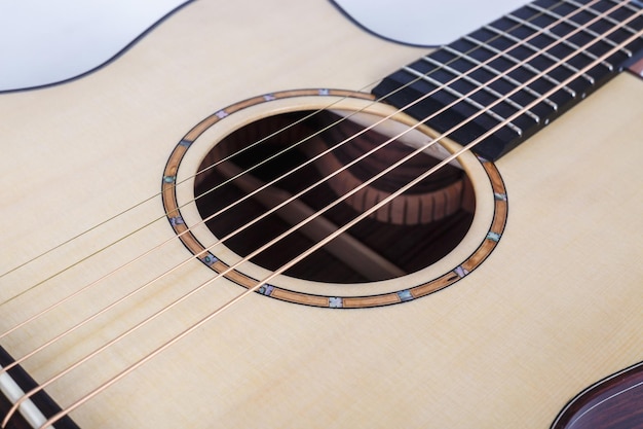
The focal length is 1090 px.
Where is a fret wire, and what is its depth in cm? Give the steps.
Position in the image: (462, 98)
Opposite edges: (405, 66), (522, 131)
Span in the image = sqrt((522 - 405)^2 + (131 - 66)^2) = 134 px
Real span ≈ 4.7 cm
Distance = focal length * real span / span in the image = 1090 * 4.7 / 134 = 38.2 cm
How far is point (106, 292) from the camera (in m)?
0.32
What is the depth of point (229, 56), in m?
0.40
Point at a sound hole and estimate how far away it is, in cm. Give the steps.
Position in the image: (300, 172)
Opposite edges: (197, 176), (470, 223)
Span in the image = sqrt((470 - 197)^2 + (223 - 176)^2) = 277 px
Real span ≈ 10.4 cm
Distance = focal length * real span / span in the image = 1090 * 10.4 / 277 = 40.9 cm
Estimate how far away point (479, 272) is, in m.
0.33
